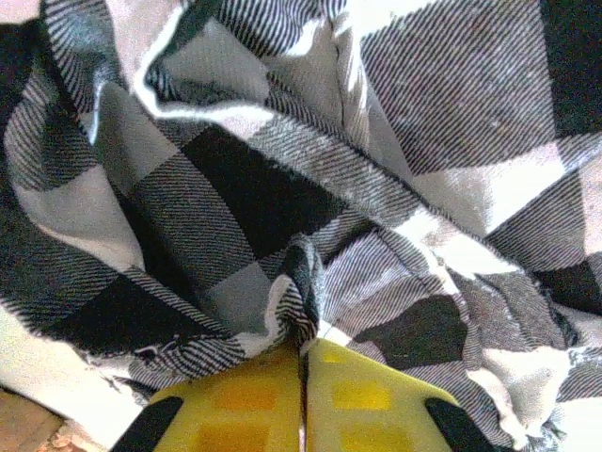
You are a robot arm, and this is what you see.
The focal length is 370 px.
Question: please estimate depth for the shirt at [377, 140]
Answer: Maybe 9.8 centimetres.

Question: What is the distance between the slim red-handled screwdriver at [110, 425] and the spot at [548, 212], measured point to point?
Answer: I don't see the slim red-handled screwdriver anywhere in the frame.

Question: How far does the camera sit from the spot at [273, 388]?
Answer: 6.7 centimetres from the camera.

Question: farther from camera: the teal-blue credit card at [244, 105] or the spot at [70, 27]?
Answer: I can't find the teal-blue credit card in this picture.

